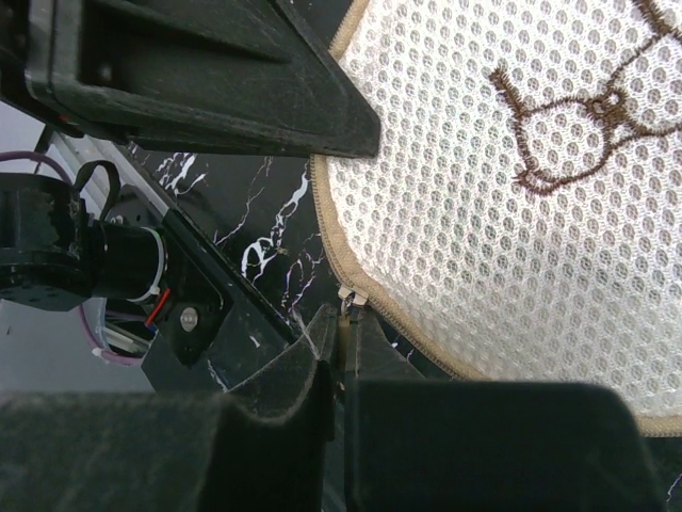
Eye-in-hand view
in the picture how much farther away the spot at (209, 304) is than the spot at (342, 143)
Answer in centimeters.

by 23.6 centimeters

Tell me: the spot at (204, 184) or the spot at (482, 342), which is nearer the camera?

the spot at (482, 342)

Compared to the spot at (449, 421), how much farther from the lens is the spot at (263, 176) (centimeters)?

by 32.8 centimeters

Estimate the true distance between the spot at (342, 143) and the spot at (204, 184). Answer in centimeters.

Roughly 29.4 centimeters in a straight line.

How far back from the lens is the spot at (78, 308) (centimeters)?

The camera is 48.6 centimeters from the spot at (78, 308).

